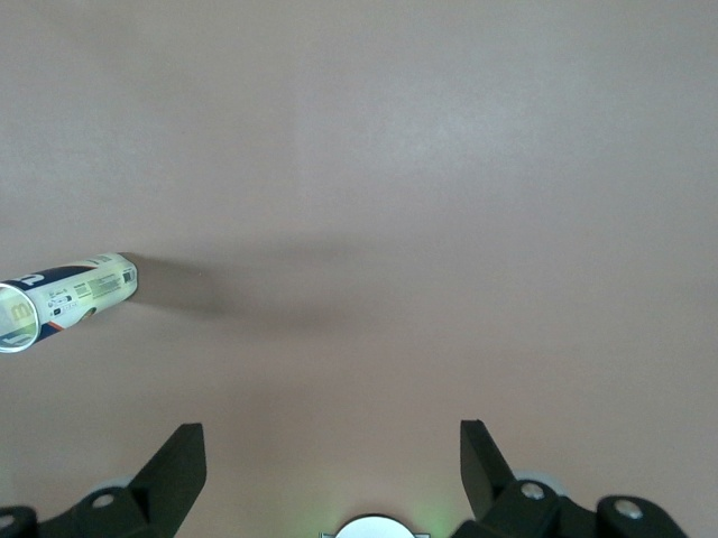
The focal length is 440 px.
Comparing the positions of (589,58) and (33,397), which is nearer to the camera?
(589,58)

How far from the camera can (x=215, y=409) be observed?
2.251ft

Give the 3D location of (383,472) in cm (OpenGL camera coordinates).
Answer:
(3.5, -32.7, -70.1)

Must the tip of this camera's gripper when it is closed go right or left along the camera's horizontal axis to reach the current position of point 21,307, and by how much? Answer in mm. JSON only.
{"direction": "left", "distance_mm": 354}

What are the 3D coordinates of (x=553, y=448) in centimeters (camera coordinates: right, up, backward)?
(30.4, -28.3, -68.3)

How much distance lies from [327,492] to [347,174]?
0.513m

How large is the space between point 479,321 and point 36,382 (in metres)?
0.702

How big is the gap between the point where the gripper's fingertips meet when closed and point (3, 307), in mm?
467

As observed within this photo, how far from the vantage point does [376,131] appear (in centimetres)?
59.3

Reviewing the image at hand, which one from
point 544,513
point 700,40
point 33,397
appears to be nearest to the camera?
point 544,513

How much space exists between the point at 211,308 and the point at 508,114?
1.660 feet

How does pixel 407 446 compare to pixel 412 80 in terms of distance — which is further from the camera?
pixel 407 446

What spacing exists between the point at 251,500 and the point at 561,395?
53.0 centimetres

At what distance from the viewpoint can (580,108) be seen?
0.577 meters

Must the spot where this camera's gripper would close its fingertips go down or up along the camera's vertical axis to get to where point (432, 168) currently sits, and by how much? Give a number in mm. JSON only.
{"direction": "up", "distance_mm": 201}

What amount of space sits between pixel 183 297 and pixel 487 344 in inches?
18.17

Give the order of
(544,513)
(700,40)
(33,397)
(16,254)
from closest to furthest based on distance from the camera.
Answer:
(544,513) → (700,40) → (16,254) → (33,397)

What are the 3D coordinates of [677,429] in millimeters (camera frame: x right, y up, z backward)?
(491, -248, -669)

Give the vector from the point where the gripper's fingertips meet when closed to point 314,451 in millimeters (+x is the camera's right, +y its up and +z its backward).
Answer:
(-65, -231, -533)

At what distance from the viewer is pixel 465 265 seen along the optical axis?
627 millimetres

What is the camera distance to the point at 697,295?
62.5 centimetres

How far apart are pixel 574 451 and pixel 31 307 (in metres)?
0.761

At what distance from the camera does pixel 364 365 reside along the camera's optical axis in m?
0.664

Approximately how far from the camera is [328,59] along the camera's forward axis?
1.888ft

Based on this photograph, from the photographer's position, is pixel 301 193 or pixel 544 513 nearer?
pixel 544 513

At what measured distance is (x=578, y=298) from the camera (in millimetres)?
632

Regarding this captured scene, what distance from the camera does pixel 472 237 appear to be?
618 millimetres
